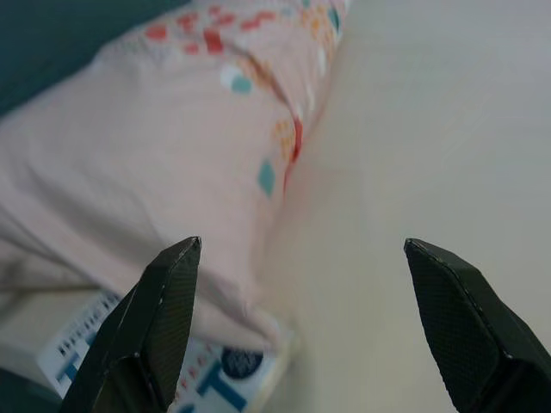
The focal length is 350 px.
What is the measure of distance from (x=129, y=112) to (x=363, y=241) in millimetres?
253

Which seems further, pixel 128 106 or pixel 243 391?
pixel 128 106

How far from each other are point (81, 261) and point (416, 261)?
28.5 centimetres

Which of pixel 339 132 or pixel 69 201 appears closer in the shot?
pixel 69 201

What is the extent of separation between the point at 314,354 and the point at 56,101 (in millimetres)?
358

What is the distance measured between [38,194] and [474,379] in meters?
0.33

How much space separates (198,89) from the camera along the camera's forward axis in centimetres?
35.1

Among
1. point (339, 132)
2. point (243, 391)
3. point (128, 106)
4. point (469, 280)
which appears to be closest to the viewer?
point (469, 280)

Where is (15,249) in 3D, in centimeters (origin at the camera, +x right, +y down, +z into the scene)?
(-24.9, 4.7, 33.4)

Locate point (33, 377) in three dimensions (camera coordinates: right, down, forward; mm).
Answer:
(-233, 171, 336)

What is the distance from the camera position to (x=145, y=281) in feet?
0.28

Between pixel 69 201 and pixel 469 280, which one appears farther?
pixel 69 201

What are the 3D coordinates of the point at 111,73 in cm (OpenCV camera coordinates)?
(-18.3, -14.4, 39.0)

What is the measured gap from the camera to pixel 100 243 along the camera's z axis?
28.6cm

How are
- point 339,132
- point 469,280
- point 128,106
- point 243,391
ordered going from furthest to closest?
point 339,132, point 128,106, point 243,391, point 469,280

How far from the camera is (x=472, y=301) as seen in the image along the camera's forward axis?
77 millimetres

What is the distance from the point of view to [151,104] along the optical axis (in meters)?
0.33

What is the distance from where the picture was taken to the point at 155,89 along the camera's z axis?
351 millimetres

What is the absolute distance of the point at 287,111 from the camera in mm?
371

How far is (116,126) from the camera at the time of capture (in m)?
0.31

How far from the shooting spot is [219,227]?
0.25m

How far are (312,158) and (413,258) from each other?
0.31 meters

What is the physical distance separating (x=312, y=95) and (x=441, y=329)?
1.282ft
